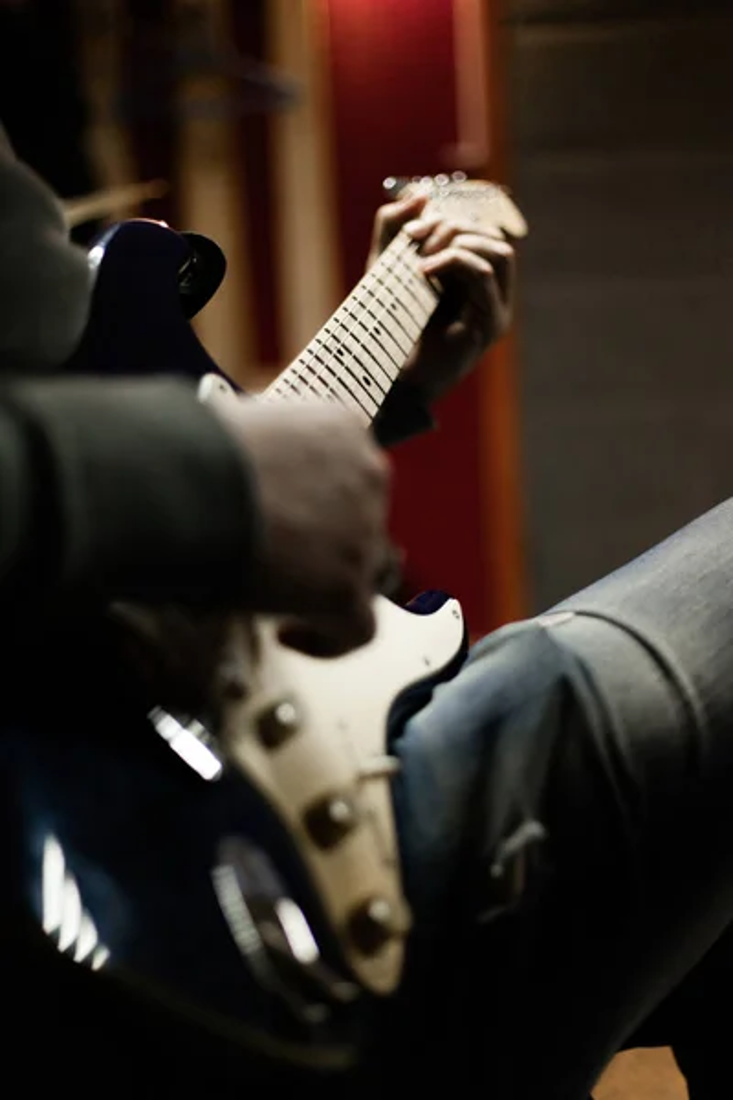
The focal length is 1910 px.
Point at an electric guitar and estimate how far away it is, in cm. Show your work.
Position in the image: (273, 736)
Edges: (215, 1029), (398, 186)
Apparent span = √((398 − 215)² + (1029 − 186)²) = 863 px
Real span ≈ 62.0 cm
Depth = focal length × real span / apparent span = 1910 × 62.0 / 863 = 137.2 cm
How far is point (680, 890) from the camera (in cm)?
149.9
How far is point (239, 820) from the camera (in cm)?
136.1
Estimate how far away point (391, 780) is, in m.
1.432
